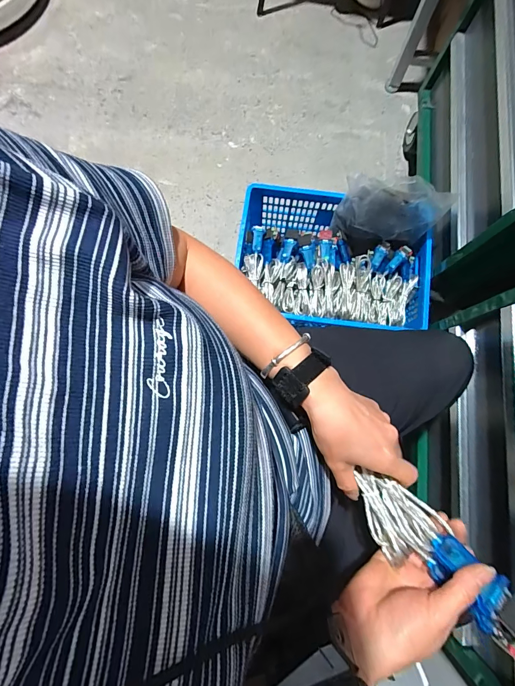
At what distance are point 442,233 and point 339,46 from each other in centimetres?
90.4

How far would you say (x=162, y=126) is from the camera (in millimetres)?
1248

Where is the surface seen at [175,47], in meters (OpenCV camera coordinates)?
(-0.325, -1.172, 1.359)

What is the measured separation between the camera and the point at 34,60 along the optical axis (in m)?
1.315

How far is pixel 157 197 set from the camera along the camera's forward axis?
29.9 cm

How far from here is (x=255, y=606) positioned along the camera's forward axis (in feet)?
0.707

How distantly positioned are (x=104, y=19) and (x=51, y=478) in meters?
1.885

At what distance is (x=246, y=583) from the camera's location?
0.695 ft

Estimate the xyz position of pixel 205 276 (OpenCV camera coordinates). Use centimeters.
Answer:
(-5.2, -6.7, 34.4)

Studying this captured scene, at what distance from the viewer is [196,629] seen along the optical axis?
0.174 metres

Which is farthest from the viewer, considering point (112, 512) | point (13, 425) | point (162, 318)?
point (162, 318)

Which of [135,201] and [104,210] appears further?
[135,201]

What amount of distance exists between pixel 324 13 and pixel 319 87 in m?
0.294

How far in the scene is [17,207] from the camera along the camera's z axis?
0.532ft

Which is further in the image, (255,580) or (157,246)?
(157,246)

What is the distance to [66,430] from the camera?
15.8 cm

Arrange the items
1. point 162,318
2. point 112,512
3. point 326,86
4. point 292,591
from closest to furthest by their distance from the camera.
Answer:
1. point 112,512
2. point 162,318
3. point 292,591
4. point 326,86

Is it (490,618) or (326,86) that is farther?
(326,86)

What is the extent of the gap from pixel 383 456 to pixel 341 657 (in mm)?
152

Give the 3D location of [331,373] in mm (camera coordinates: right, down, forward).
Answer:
(72, 30, 335)

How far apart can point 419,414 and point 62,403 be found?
53.6 centimetres

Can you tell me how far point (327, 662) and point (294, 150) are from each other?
129.8 centimetres

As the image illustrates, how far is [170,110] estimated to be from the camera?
1.238 m
